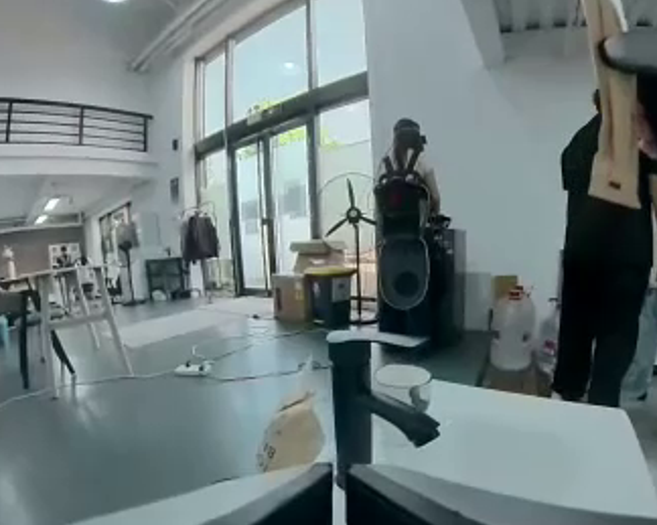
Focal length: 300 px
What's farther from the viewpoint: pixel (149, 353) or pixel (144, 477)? Pixel (149, 353).
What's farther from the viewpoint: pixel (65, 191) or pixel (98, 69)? Pixel (65, 191).
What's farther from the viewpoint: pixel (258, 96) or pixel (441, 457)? Pixel (258, 96).
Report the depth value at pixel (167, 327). 303 centimeters.
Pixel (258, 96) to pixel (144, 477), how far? 480 centimeters.
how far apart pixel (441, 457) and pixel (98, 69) 727 centimeters.
